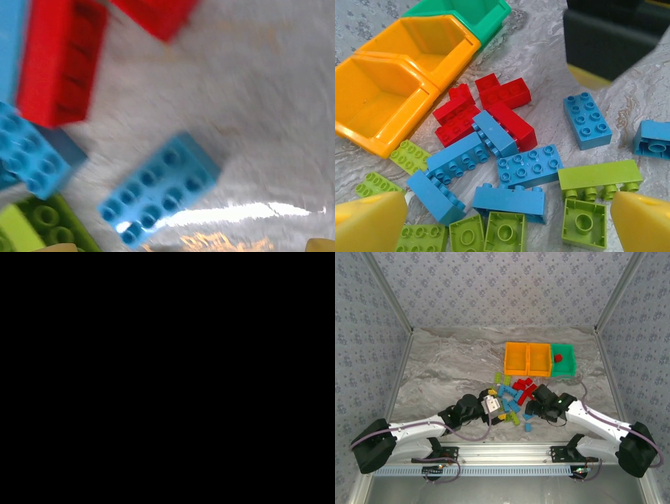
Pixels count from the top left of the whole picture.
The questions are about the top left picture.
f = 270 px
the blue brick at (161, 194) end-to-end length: 6.4 centimeters
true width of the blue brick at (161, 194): 2.9 centimeters
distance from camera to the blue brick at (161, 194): 13.2 centimeters
